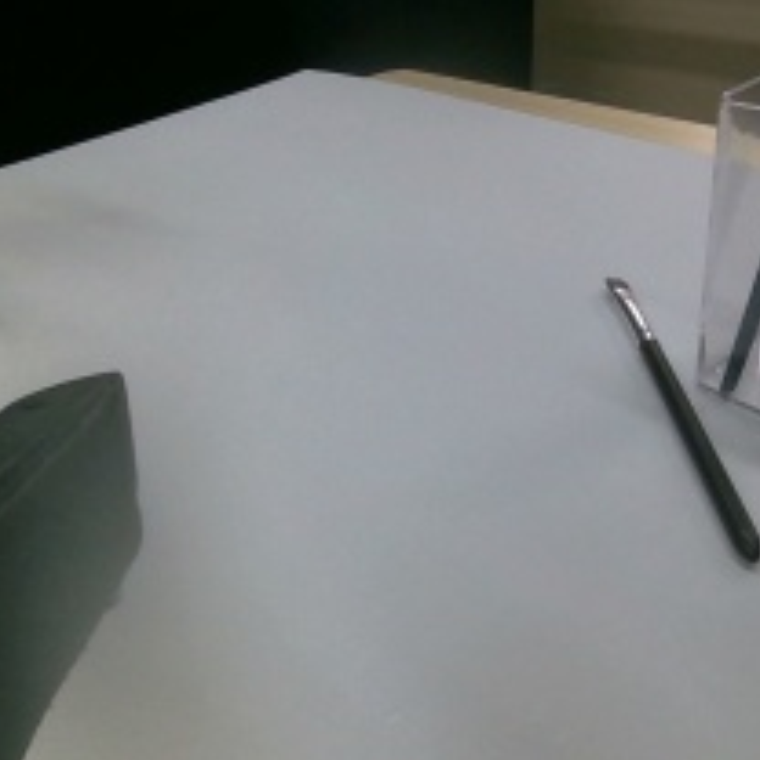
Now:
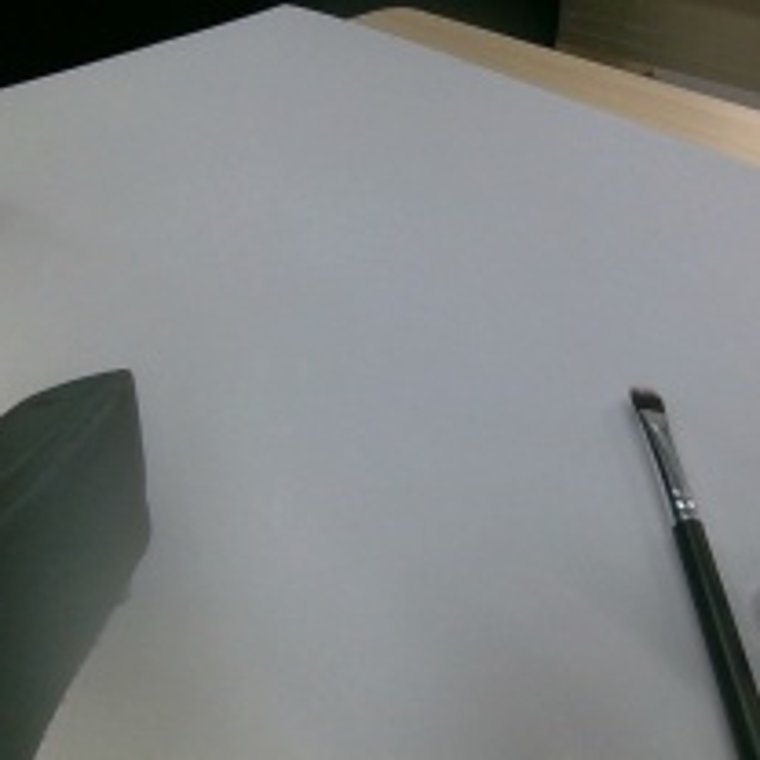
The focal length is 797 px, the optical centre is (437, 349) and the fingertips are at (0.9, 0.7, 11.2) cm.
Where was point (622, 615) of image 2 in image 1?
[608, 394]
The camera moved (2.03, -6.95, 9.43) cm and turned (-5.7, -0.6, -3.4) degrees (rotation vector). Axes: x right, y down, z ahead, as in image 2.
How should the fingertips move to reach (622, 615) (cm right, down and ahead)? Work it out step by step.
In image 1: (608, 394)
Lens distortion: small
Without the rotation = (608, 394) rotated by (5.7, 0.6, 3.4) degrees = (616, 325)
Disparity in y = 325 - 615 = -290 px
Pixels from centre = 325 - 349 = -24 px
Depth = (focal length * move down - pixels from centre * move ahead) / disparity = (797 * (-6.95) - (-24) * 9.43) / (-290) = (-5539.15 - (-226.32)) / (-290) = -5312.83 / (-290) = 18.3 cm
Right of the camera = (x - centre x) * depth / focal length = (622 - 437) * 18.3 / 797 = 4.2 cm
Down from the camera = (y - centre y) * depth / focal length = (615 - 349) * 18.3 / 797 = 6.1 cm
From the fingertips = (right, down, depth) - fingertips = (4.2, 6.1, 18.3) - (0.9, 0.7, 11.2) = (3.3, 5.4, 7.1) cm
Would the fingertips close on that exact spot? no
